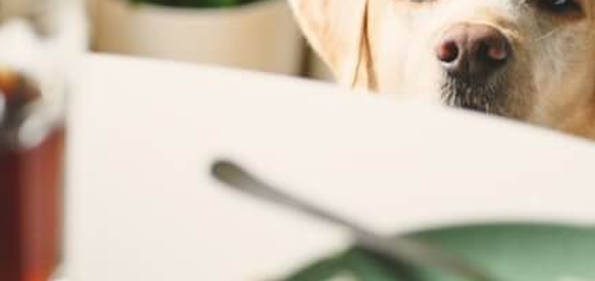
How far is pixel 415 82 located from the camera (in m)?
1.38

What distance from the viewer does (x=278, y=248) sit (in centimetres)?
81

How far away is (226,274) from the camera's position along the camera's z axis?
0.79 m

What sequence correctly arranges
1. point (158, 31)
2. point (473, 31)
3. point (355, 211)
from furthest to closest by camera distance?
point (158, 31), point (473, 31), point (355, 211)

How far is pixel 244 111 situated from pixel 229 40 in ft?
5.07

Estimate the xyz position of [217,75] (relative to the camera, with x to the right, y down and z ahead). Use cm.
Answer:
(-5, -4, 98)

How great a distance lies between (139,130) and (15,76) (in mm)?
198

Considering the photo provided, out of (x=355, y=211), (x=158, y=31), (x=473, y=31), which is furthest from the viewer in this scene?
(x=158, y=31)

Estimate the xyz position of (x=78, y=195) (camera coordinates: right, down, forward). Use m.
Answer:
(-0.11, 0.03, 0.86)

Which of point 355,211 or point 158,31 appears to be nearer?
point 355,211

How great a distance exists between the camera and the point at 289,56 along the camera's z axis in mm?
2582

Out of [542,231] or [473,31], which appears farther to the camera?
[473,31]

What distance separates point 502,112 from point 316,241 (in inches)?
22.3

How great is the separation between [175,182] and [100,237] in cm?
6

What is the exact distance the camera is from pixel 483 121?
0.93 metres

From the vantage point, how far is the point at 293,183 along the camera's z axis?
86 cm

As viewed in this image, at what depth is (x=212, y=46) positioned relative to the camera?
2.47 meters

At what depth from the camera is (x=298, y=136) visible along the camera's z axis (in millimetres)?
910

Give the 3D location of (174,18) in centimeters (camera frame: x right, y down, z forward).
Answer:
(-18, -18, 245)

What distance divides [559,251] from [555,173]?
4.1 inches

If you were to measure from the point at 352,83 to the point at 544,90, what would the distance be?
0.57 ft

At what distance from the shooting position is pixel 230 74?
3.23 ft
